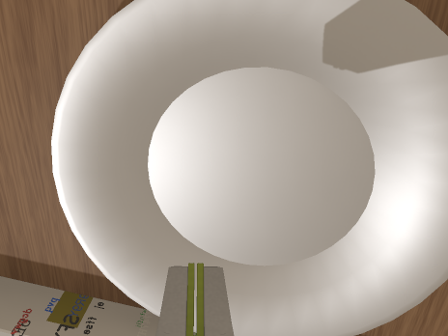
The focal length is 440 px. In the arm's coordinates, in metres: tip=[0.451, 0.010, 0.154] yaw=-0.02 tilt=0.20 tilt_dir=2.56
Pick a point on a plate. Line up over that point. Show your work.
Plate: at (276, 149)
Spot straight below the gripper: (229, 150)
Error right in the picture ≈ 0.018 m
Error up in the picture ≈ 0.002 m
Picture right, in the arm's axes = (cos(yaw), sin(yaw)) = (cos(-0.02), sin(-0.02)) = (1.000, -0.020)
Picture up, in the arm's axes = (-sin(yaw), cos(yaw)) = (0.020, 1.000)
Move = error right * picture right + error up * picture up = 0.018 * (1.000, -0.020) + 0.002 * (0.020, 1.000) = (0.018, 0.002) m
New position = tip + move = (0.451, 0.010) + (0.018, 0.002) = (0.469, 0.012) m
Distance to move = sqrt(0.018^2 + 0.002^2) = 0.018 m
Lined up before the move (within 0.02 m)? 0.018 < 0.02, so yes
